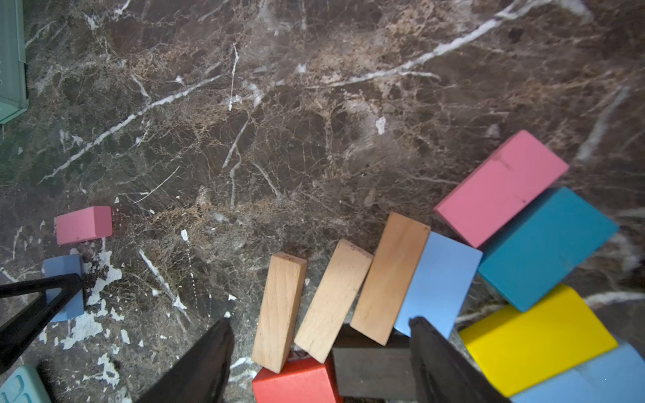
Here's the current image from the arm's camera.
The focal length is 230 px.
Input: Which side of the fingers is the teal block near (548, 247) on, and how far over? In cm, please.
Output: Right: 12 cm.
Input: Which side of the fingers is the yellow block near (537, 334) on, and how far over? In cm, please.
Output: Right: 11 cm.
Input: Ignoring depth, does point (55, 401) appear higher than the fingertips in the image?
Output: No.
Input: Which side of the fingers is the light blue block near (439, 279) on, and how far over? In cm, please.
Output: Right: 7 cm.
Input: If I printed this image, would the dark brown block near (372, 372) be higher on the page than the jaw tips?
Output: No.
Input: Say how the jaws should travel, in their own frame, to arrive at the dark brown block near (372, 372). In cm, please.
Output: Right: 3 cm; down: 7 cm; forward: 2 cm.
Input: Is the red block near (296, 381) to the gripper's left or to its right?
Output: Left.
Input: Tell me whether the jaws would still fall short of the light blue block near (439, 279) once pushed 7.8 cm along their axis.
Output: No.
